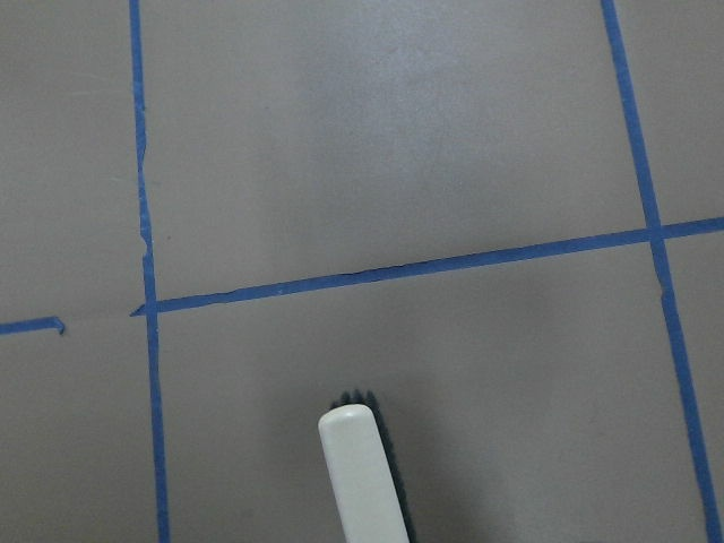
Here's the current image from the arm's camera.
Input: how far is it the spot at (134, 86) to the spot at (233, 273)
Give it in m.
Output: They're about 0.196m apart.
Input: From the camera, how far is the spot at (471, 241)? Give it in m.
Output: Depth: 0.404m.
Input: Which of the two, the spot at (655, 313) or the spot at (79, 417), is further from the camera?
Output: The farther one is the spot at (79, 417).
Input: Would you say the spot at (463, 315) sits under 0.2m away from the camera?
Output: No
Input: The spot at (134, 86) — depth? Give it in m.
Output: 0.465m, roughly.
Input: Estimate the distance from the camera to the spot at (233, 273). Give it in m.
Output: Approximately 0.430m.
